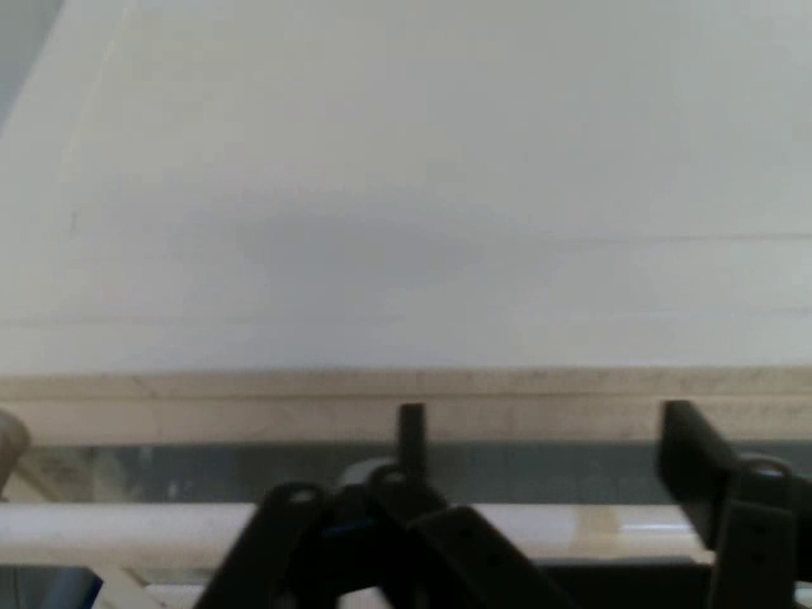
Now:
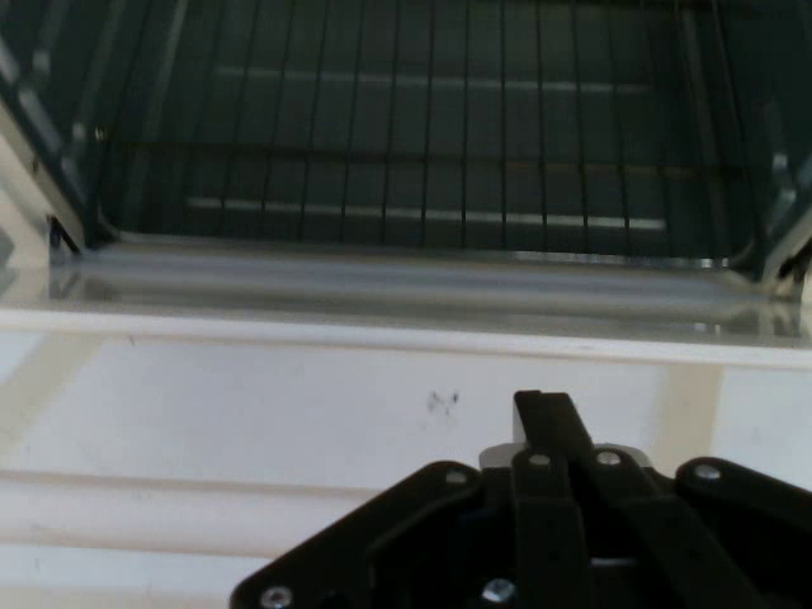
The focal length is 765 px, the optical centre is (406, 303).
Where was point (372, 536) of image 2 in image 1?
on the gripper
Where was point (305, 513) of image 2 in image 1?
out of view
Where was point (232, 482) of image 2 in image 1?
out of view
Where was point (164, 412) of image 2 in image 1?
out of view
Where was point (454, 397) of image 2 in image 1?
out of view
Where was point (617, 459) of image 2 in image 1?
on the gripper
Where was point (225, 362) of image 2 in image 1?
out of view
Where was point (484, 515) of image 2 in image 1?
moved
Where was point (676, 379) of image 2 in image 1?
out of view
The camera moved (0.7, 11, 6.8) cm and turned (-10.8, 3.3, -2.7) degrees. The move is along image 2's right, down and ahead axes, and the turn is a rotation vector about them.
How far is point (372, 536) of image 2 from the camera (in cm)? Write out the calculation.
Same point in image 1: it moves with the camera, so can't triangulate
Depth by eye ≈ 11.5 cm
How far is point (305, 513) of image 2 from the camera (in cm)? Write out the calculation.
Same point in image 1: out of view, so can't triangulate
Depth by eye ≈ 37.3 cm
